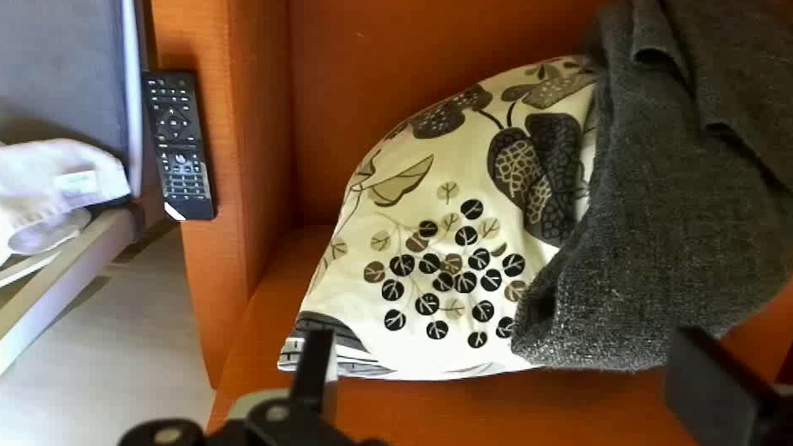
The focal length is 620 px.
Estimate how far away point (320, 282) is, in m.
0.570
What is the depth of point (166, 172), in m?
0.661
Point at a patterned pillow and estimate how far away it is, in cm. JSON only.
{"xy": [435, 248], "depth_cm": 56.4}
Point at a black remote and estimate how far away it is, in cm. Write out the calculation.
Position in the image: (176, 144)
Edges: (167, 71), (189, 220)
Span in the image = sqrt((189 - 167)**2 + (220 - 71)**2) = 151 px
Real span ~ 15.9 cm
Depth = focal length * real span / span in the image = 620 * 15.9 / 151 = 65.3 cm
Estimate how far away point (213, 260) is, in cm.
74.3
